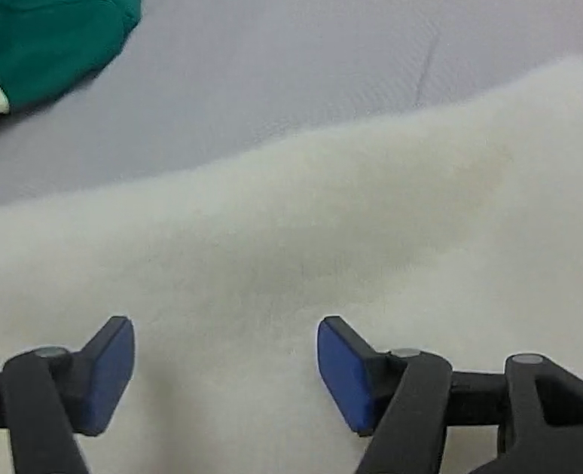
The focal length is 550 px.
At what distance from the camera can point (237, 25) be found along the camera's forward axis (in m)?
0.491

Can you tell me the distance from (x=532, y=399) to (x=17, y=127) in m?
0.525

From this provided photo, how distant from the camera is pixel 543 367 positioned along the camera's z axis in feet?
0.295

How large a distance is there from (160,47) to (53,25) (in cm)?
14.6

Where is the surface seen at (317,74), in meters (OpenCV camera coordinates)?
(0.020, -0.115, 0.382)

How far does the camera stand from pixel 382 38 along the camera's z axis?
39.8 centimetres

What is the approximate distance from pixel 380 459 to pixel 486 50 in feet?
1.131

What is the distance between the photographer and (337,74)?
0.375 metres

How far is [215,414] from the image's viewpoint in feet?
0.602

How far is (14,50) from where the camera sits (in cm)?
50.9

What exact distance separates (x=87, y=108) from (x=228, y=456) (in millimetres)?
373

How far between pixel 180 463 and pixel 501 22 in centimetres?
36.5

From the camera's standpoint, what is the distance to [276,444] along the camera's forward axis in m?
0.174

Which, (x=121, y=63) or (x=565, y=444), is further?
(x=121, y=63)

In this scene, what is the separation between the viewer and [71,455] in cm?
6.3

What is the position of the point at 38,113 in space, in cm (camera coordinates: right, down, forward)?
(-24.8, -12.0, 49.3)

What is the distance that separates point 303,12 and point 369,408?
43.9 centimetres

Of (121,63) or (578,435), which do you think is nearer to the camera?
(578,435)

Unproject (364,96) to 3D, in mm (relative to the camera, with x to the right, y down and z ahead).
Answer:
(49, -90, 347)

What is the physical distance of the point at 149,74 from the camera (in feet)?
1.540
